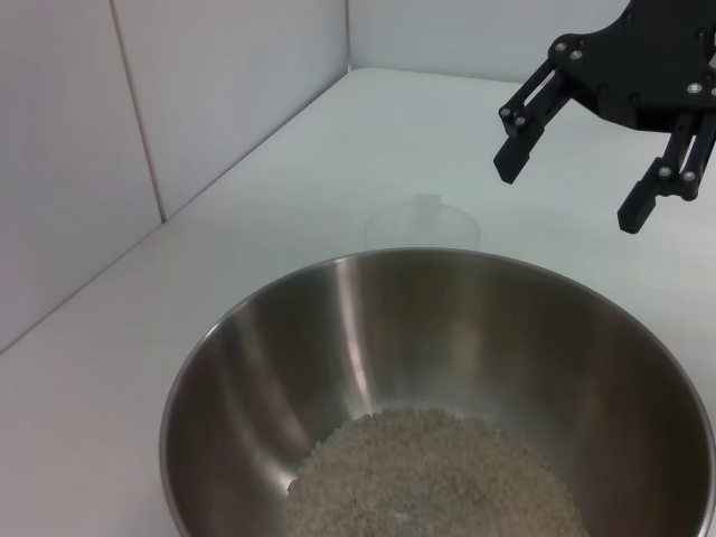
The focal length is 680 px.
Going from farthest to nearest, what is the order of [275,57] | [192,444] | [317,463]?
1. [275,57]
2. [317,463]
3. [192,444]

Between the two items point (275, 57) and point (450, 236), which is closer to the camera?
point (450, 236)

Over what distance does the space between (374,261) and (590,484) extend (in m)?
0.155

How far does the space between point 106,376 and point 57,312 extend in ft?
0.277

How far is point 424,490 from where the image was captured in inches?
13.66

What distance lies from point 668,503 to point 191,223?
414 mm

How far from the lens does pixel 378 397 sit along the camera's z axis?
386 millimetres

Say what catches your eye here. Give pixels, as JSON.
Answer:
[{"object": "clear grain cup", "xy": [422, 227]}]

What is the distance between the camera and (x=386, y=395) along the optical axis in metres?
0.387

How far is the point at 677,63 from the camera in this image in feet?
0.977

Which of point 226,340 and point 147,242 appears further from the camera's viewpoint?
point 147,242

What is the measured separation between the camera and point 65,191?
1.542 ft

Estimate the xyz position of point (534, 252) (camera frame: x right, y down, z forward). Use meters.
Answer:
(0.138, -0.014, 0.513)

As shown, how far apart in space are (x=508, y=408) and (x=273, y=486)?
0.133 meters

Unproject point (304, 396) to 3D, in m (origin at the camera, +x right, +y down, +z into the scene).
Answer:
(-0.025, 0.067, 0.366)

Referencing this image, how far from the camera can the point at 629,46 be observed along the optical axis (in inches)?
12.13

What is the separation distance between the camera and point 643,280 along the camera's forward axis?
0.480 meters

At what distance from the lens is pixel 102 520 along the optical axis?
0.347 meters
